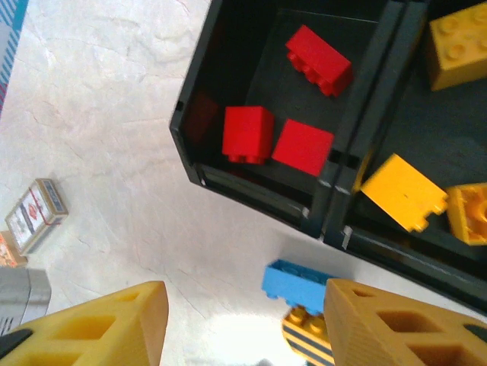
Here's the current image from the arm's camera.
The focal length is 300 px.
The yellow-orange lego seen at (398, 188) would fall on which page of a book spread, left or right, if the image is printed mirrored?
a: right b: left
b: left
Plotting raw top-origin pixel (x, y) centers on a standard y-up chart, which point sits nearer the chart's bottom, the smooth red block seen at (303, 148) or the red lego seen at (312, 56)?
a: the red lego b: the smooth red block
a: the red lego
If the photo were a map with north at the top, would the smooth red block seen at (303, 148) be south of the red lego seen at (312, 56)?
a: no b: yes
b: yes
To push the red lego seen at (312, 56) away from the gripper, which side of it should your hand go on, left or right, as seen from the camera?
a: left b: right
a: left
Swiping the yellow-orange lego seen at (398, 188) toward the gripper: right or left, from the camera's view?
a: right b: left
b: left
